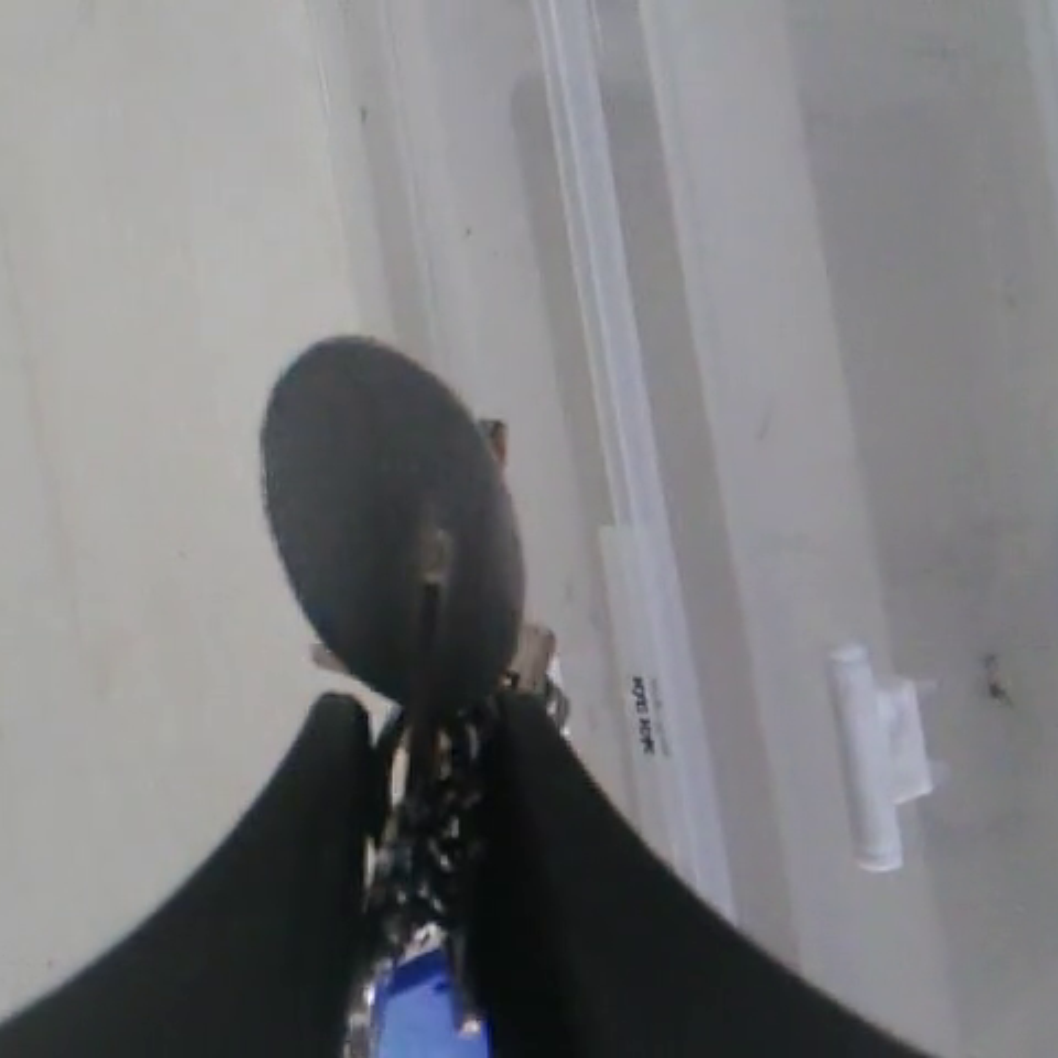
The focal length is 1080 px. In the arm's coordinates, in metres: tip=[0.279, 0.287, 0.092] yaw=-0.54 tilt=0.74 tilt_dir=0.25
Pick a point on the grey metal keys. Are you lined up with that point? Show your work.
Grey metal keys: pixel (393, 554)
Going straight down, the gripper lands at: (137, 712)
Error right in the image: about -0.013 m, ignoring height (the point only appears right of the landing spot because of the viewpoint)
Error up in the image: about 0.023 m
Image right, in the arm's axes = (cos(yaw), sin(yaw)) = (cos(-0.54), sin(-0.54)) = (0.858, -0.514)
Image up, in the arm's axes = (-sin(yaw), cos(yaw)) = (0.514, 0.858)
Move = error right * image right + error up * image up = -0.013 * (0.858, -0.514) + 0.023 * (0.514, 0.858) = (0.001, 0.026) m
New position = tip + move = (0.279, 0.287) + (0.001, 0.026) = (0.280, 0.313) m
Length of the move = sqrt(0.001^2 + 0.026^2) = 0.026 m
Lined up (within 0.02 m)? 0.026 >= 0.02, so no
